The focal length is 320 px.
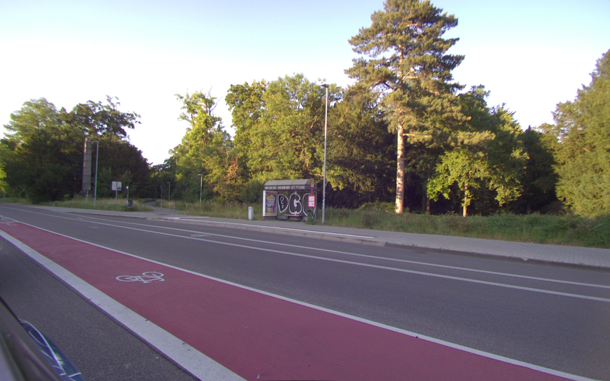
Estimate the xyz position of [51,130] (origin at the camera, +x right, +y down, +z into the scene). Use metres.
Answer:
(-45.36, -10.50, 57.86)

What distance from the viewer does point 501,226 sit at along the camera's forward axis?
1454cm

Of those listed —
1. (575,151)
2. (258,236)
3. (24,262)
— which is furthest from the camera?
(575,151)

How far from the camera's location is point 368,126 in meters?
48.1

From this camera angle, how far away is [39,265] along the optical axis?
6873mm

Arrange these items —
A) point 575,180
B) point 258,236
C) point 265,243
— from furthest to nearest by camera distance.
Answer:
point 575,180
point 258,236
point 265,243

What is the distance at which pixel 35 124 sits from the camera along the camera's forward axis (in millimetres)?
60165

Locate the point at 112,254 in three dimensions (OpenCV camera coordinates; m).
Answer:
(-5.04, 1.69, 8.52)

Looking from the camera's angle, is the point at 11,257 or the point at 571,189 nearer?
the point at 11,257

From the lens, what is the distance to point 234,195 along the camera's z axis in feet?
123

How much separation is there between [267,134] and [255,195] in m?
7.08

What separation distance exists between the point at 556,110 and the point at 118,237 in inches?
1923

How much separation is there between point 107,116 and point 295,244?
66.0 metres

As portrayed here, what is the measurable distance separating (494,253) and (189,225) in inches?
658

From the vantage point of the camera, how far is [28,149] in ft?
174

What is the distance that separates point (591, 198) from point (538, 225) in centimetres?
2314

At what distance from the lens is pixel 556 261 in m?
8.79

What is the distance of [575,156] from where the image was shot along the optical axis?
120 feet

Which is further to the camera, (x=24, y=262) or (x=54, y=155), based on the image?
(x=54, y=155)

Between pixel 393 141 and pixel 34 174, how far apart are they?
56.3m

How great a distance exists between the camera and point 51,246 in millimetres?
9558

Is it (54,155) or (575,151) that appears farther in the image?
(54,155)

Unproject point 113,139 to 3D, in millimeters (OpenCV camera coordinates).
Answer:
(-36033, -9373, 61033)
